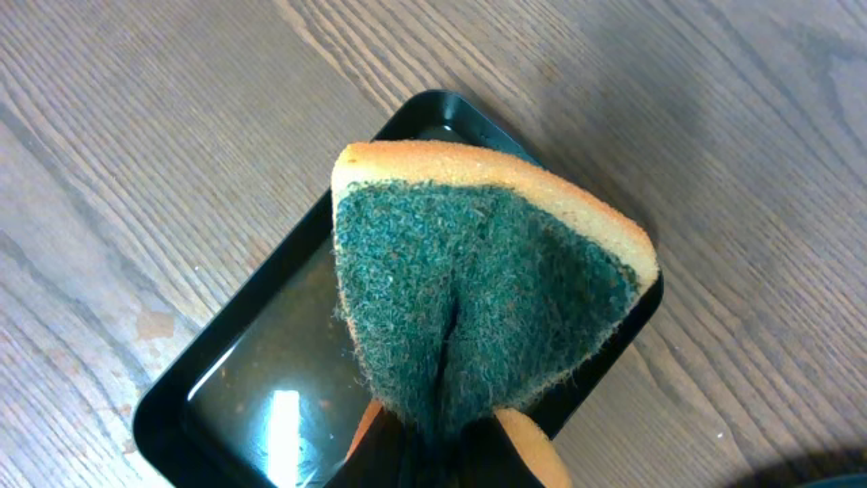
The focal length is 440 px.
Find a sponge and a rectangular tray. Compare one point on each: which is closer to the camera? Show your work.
Sponge: pixel (497, 270), depth ≈ 7.0 cm
Rectangular tray: pixel (248, 412), depth ≈ 28.1 cm
Depths: 7.0 < 28.1
Answer: sponge
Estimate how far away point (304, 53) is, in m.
0.312
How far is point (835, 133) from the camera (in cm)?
30.1
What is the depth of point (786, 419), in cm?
28.0
